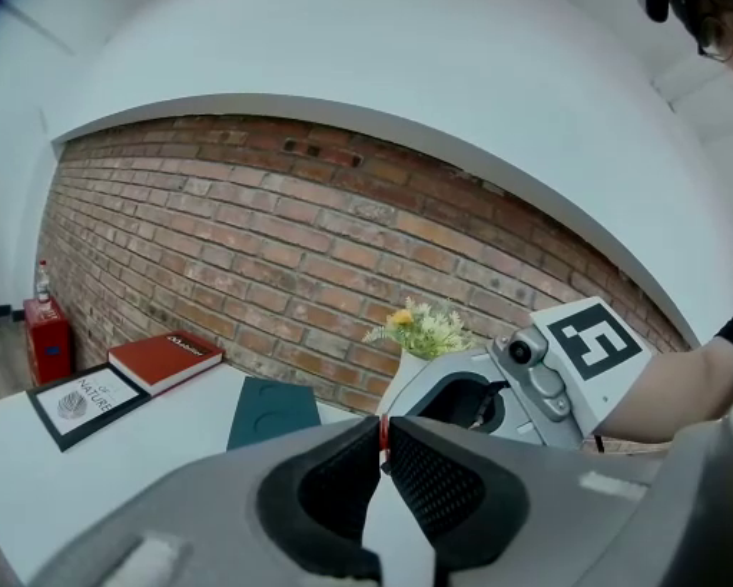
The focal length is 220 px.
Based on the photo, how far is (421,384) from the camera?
15.2 cm

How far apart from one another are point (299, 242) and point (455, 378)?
492 millimetres

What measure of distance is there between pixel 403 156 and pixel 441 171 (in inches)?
4.23

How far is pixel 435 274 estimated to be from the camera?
1.704 ft

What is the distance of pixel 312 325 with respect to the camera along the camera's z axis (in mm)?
533

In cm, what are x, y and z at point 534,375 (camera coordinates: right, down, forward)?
(11.5, 5.5, 11.7)

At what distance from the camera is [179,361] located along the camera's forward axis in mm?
403

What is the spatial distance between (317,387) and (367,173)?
1.871ft

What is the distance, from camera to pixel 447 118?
0.37 metres

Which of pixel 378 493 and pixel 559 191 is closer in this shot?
pixel 378 493

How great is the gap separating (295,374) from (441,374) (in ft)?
1.57

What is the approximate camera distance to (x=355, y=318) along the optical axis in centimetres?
52.8

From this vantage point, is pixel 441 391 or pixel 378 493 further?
pixel 378 493

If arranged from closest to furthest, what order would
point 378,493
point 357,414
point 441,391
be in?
1. point 441,391
2. point 378,493
3. point 357,414

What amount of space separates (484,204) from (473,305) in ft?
0.90

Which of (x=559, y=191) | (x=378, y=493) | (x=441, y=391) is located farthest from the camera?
(x=559, y=191)

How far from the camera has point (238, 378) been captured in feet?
1.63

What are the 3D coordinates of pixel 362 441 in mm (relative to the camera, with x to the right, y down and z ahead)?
(-2, 63, 80)

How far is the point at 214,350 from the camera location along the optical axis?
1.697 feet

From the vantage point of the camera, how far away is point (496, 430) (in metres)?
0.11

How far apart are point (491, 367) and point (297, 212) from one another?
54.5 cm

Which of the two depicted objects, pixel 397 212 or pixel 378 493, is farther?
pixel 397 212

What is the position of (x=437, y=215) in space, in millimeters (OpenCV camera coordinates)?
(176, -200, 518)
